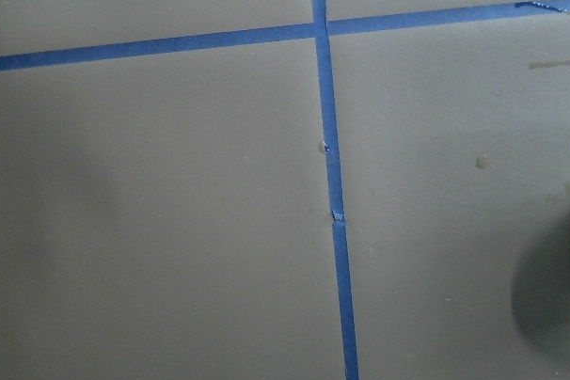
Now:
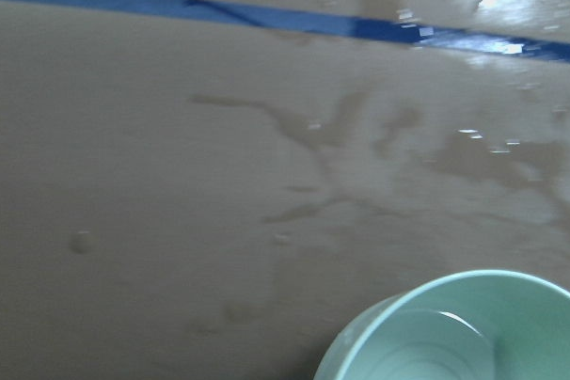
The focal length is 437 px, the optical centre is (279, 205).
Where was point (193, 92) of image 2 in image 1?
[529, 62]
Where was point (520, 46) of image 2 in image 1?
out of view
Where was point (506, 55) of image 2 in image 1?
out of view
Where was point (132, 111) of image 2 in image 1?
[496, 81]
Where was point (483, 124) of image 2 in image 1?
out of view
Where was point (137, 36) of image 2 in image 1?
[492, 34]
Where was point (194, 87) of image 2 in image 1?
[529, 59]
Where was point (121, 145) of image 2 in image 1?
[493, 103]
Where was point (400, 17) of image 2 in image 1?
out of view
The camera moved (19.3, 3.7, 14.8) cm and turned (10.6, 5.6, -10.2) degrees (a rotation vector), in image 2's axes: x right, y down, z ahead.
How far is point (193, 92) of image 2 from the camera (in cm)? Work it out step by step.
Match in image 1: (529, 62)
Lens distortion: small
Without the rotation = (529, 62) rotated by (-10.6, -5.6, 10.2) degrees = (481, 190)
Disparity in x = 481 - 193 = 288 px
Pixels from centre = 481 - 279 = 202 px
Depth = (focal length * move right - pixels from centre * move ahead) / disparity = (437 * 19.3 - 202 * 14.8) / 288 = (8434.1 - 2989.6) / 288 = 5444.5 / 288 = 18.9 cm
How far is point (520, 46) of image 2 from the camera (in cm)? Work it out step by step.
Match in image 1: out of view, so can't triangulate
Depth ~ 20.6 cm
